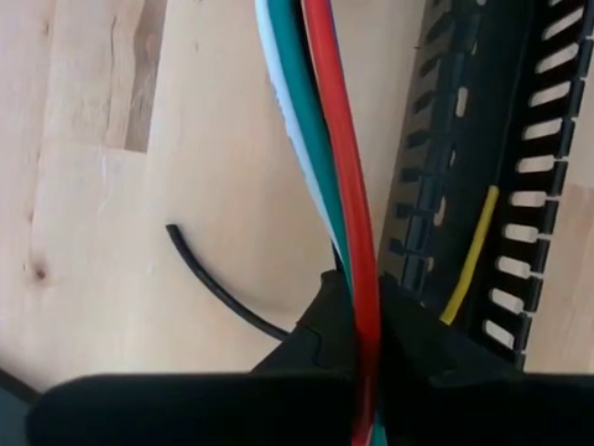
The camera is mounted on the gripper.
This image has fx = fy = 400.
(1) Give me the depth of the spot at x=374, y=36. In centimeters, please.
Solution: around 17.5 cm
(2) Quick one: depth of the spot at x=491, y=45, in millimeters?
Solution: around 174 mm
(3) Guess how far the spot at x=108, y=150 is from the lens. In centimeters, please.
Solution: around 17.8 cm
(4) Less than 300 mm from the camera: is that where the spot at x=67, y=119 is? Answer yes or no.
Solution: yes
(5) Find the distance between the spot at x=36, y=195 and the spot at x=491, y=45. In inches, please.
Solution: around 8.3 in
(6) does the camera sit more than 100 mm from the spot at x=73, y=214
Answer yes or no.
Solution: yes
